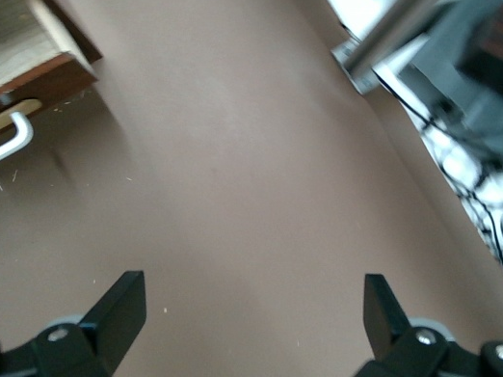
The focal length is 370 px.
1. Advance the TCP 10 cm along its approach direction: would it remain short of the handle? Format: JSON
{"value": true}
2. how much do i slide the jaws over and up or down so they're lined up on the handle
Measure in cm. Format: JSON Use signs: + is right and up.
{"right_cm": -24.9, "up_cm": 4.9}
